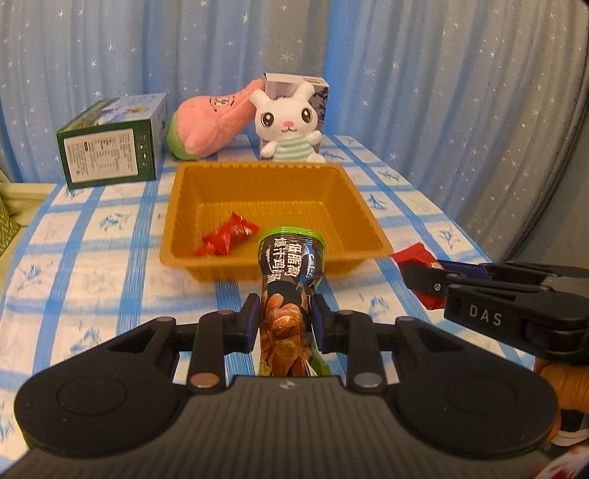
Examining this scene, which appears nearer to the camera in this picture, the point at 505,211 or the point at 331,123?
the point at 331,123

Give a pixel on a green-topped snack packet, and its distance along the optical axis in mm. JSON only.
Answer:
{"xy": [290, 291], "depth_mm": 150}

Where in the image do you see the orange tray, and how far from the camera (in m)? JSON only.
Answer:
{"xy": [369, 217], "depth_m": 0.378}

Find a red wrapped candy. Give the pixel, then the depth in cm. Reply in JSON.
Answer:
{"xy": [229, 239], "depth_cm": 35.7}

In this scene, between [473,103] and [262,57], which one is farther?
[473,103]

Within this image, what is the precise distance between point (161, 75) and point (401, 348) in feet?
2.944

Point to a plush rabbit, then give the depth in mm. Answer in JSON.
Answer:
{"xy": [289, 127], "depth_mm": 492}

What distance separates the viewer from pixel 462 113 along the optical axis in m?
0.777

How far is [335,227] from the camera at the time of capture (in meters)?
0.445

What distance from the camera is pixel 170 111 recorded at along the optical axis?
0.729 meters

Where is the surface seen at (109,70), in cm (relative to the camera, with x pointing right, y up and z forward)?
(-55.7, 50.8, 58.8)

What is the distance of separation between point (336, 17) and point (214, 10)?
34.5 centimetres

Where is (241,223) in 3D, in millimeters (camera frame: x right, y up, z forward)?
(-74, 22, 381)

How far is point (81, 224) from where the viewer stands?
36.3cm

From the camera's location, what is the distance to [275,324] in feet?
0.426

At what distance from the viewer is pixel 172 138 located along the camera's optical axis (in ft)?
1.701

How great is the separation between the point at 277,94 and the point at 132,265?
1.400ft

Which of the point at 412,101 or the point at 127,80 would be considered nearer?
the point at 127,80

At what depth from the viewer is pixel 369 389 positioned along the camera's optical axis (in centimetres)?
5.8

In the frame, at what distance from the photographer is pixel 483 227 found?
1.121 m

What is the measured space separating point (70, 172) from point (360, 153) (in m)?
0.703
